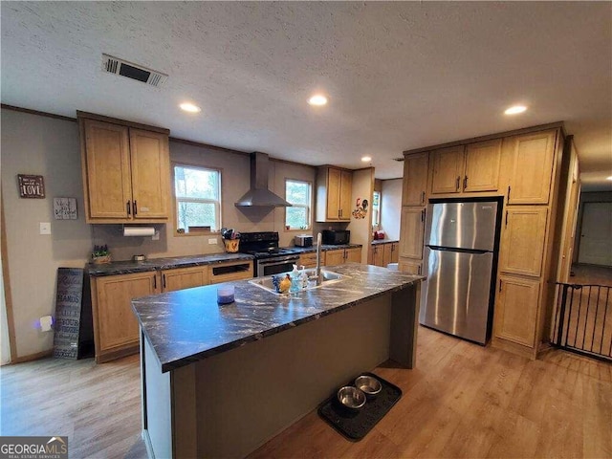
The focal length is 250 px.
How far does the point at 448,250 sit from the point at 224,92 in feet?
9.87

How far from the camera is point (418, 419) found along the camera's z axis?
186 centimetres

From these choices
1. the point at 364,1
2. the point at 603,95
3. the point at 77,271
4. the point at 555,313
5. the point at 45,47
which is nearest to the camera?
the point at 364,1

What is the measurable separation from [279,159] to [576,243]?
971 centimetres

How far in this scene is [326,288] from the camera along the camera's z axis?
6.59 feet

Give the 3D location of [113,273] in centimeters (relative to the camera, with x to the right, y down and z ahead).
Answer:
(-187, 42, 245)

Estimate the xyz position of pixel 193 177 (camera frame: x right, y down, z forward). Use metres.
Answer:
(-1.58, -0.73, 3.53)

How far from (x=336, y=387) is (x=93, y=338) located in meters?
2.68

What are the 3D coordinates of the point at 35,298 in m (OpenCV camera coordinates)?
(-2.70, 0.69, 2.52)

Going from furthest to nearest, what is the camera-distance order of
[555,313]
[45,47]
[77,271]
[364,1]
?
[555,313] → [77,271] → [45,47] → [364,1]

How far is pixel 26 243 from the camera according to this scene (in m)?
2.46

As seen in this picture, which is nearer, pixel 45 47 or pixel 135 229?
pixel 45 47

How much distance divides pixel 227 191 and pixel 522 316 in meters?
4.00

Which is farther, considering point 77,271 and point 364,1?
point 77,271

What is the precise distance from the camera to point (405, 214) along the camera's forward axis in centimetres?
367

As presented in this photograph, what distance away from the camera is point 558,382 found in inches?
89.7

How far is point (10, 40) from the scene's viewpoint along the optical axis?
140 cm

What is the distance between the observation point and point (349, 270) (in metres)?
2.64

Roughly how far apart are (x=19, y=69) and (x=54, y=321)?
2.30 metres

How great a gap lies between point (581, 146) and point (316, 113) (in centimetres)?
356

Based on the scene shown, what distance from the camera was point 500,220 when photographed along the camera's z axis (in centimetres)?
283

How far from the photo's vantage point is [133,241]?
3.04 m

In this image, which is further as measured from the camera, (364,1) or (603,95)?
(603,95)
